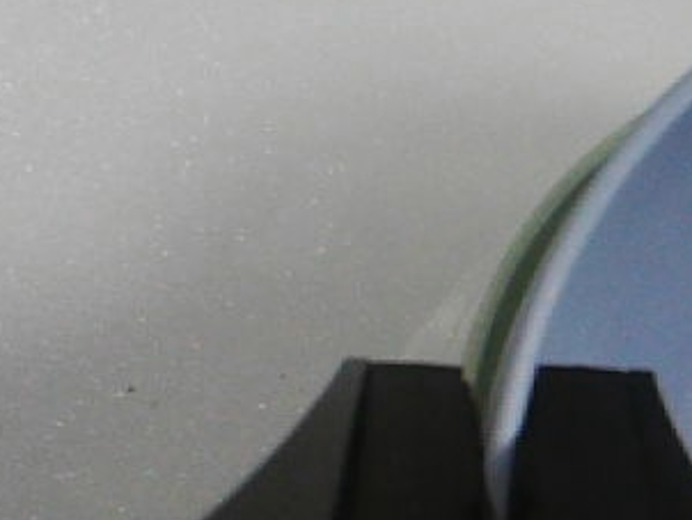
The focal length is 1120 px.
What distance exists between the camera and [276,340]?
229 mm

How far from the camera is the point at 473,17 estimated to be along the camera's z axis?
24.0 centimetres

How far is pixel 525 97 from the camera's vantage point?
237mm

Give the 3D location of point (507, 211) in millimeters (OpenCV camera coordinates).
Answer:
(34, -10, 234)

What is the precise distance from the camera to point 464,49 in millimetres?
239

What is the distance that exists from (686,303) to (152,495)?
113mm

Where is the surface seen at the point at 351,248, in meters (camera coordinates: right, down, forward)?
(0.001, -0.002, 0.232)

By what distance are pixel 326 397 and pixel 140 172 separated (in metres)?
0.137

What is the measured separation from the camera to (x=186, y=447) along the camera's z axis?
0.226m

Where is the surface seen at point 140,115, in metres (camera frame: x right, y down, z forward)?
(-0.041, -0.030, 0.236)

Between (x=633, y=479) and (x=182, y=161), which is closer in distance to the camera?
(x=633, y=479)

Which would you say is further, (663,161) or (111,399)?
(111,399)

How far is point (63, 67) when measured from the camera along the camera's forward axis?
23.7 cm

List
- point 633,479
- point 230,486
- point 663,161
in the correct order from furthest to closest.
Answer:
point 230,486 → point 663,161 → point 633,479

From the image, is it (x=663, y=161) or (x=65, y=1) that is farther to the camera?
(x=65, y=1)

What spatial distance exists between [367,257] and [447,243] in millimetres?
17

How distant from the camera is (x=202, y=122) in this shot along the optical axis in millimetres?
236

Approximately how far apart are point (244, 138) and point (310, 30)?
0.089 ft

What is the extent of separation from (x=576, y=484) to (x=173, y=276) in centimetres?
14.9

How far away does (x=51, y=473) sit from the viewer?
0.225m

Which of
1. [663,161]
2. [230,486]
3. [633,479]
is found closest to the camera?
[633,479]

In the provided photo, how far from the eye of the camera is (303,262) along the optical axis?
9.12 inches

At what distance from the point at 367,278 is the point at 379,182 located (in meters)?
0.020
